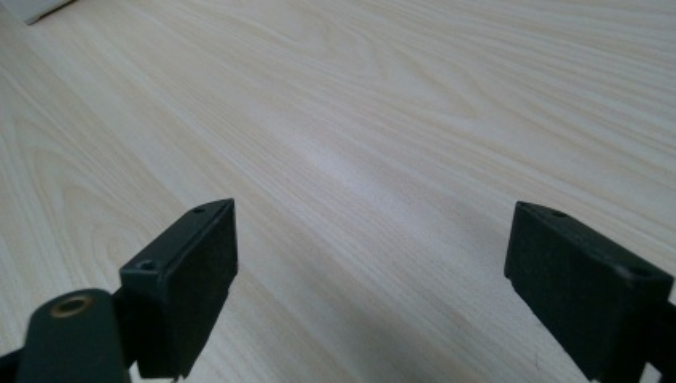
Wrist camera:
> How far are the surface at (x=538, y=32) and the surface at (x=477, y=209) from each other? A rough figure will do. Don't use digits.
Thirteen centimetres.
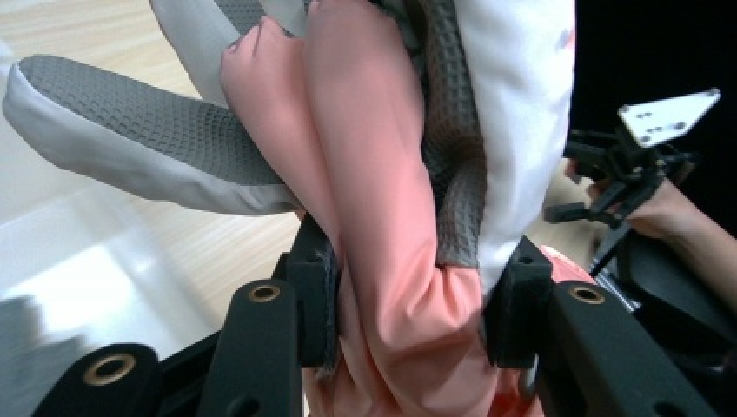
> How far are the pink fabric at (x=383, y=261) and the surface at (x=504, y=308) from each other? A rough figure will do. Don't use digits.
Three centimetres.
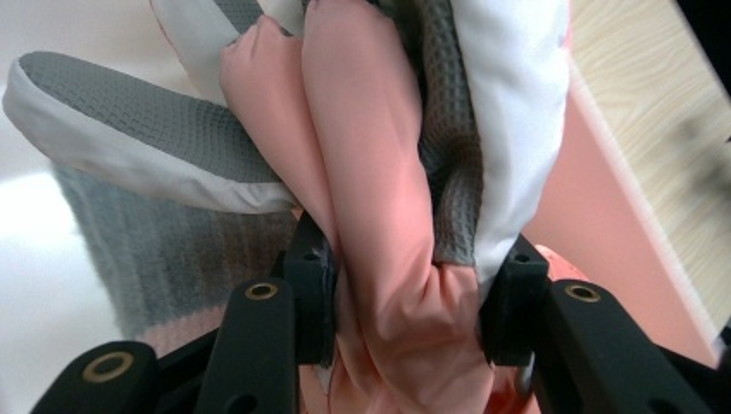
> How far are the surface at (x=497, y=259) and the grey waffle cloth at (x=137, y=121) from each other? A rough figure will do. Don't use digits.
Eight centimetres.
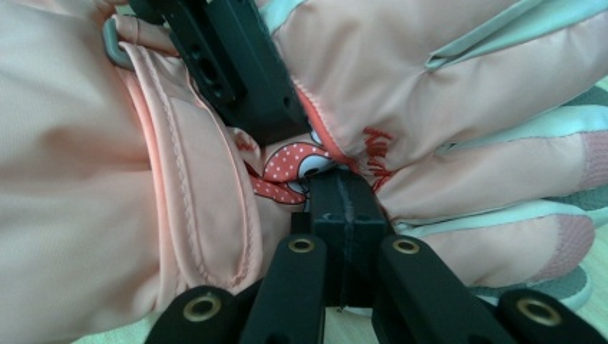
> How far are the surface at (x=350, y=30) and the surface at (x=342, y=283) from each other? A rough figure will do. Don't use digits.
Seven centimetres.
